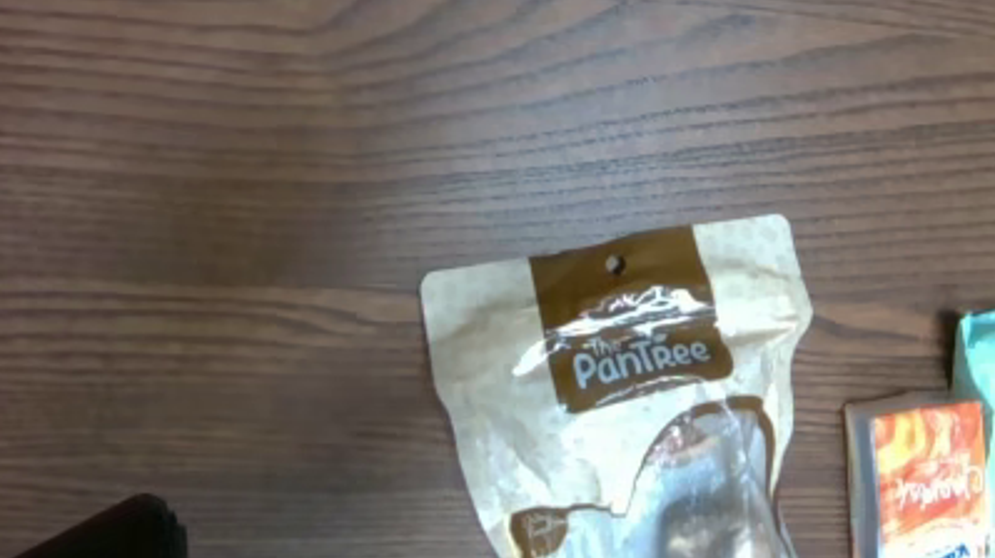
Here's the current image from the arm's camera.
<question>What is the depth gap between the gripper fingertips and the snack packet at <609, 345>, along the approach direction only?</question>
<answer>About 19 cm.</answer>
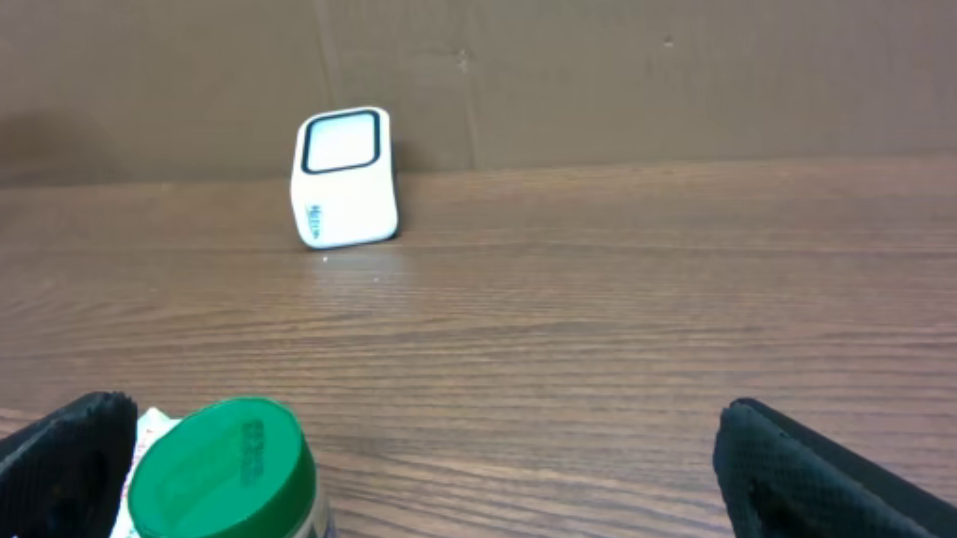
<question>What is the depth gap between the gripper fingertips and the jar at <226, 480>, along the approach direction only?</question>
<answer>About 9 cm.</answer>
